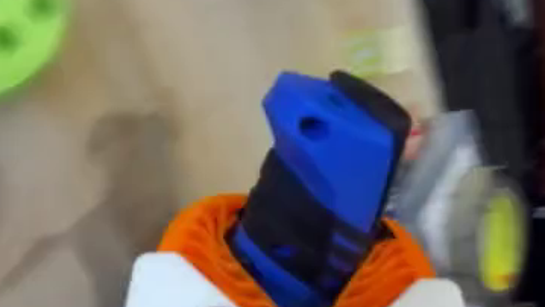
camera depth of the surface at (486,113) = 2.753 meters
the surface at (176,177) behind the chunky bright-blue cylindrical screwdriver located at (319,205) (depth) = 0.110 meters
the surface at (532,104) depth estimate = 3.301 meters
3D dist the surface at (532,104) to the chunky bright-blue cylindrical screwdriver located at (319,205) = 3.523 meters
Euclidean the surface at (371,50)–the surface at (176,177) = 0.164 meters
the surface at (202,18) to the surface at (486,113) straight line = 2.717 meters
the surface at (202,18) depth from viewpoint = 0.275 meters
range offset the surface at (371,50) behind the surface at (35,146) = 0.147 meters
